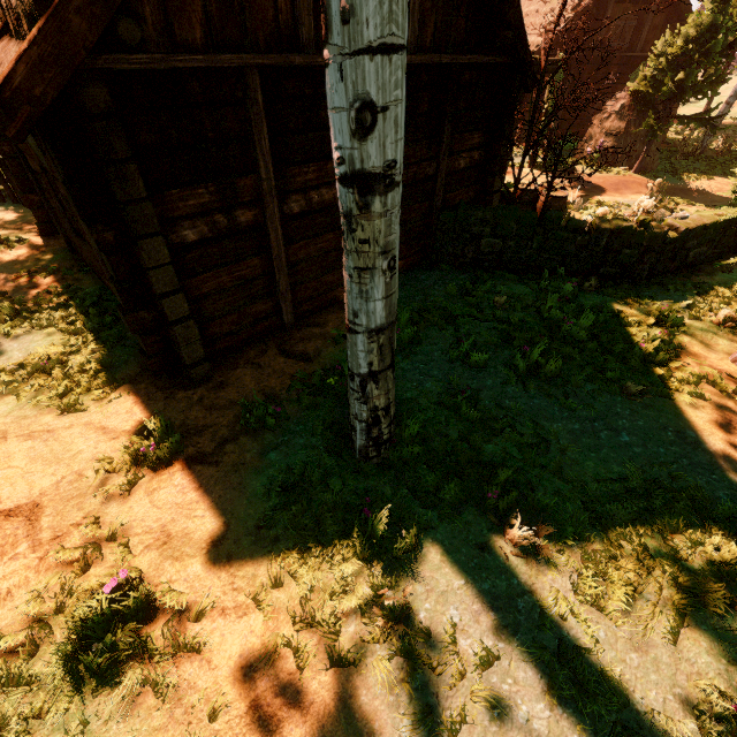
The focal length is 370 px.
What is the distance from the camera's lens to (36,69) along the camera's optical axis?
9.98ft

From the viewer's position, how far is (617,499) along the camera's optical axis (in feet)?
13.5

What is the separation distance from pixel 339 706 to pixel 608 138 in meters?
21.0

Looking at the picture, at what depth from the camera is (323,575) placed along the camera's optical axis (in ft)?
11.5

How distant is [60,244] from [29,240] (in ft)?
3.26

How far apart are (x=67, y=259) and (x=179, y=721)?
9616 millimetres

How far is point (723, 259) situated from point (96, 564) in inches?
525

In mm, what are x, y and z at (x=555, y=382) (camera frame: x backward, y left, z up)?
(-5578, -2833, -218)

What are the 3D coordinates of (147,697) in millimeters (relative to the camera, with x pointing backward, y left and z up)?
(-2836, 1697, -2530)

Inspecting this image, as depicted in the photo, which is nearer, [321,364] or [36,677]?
[36,677]

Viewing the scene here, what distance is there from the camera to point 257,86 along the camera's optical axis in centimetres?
436

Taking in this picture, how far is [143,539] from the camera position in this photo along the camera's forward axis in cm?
374

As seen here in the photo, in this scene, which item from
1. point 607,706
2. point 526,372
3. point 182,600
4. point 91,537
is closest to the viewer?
point 607,706

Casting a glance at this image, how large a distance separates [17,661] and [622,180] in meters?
19.8

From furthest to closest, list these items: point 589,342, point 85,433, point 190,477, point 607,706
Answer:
point 589,342, point 85,433, point 190,477, point 607,706

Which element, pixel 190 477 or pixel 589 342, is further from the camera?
pixel 589 342

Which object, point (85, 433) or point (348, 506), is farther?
point (85, 433)

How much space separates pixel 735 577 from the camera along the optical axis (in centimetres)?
349

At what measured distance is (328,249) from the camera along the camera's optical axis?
21.1ft

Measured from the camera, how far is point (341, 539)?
3740 millimetres

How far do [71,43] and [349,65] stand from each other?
2.86 meters

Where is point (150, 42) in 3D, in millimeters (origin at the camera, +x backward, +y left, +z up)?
(-3850, 2280, 3411)

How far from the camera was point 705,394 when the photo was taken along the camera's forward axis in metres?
5.43
